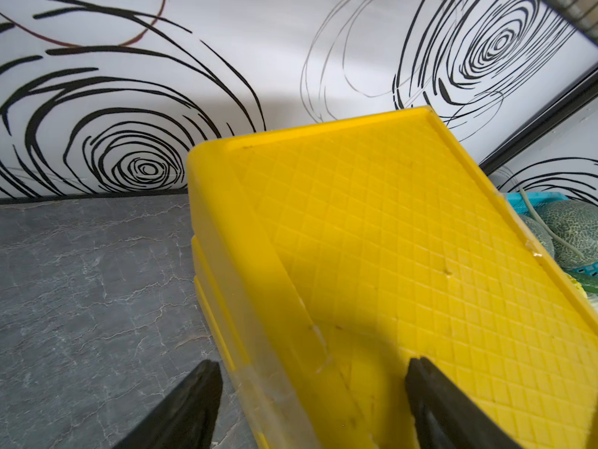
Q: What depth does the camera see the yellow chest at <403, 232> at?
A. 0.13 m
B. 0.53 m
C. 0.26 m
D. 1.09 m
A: A.
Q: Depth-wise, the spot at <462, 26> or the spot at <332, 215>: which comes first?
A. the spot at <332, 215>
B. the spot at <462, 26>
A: A.
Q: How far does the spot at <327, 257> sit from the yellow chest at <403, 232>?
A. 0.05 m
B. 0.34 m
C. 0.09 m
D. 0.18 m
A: A.
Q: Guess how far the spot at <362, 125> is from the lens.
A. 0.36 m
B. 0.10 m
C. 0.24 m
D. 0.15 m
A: D.
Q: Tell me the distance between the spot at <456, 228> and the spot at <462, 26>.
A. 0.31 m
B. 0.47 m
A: A.
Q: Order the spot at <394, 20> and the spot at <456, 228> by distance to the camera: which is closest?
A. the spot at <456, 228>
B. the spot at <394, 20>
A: A.
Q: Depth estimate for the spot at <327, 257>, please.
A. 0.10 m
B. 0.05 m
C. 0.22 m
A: A.
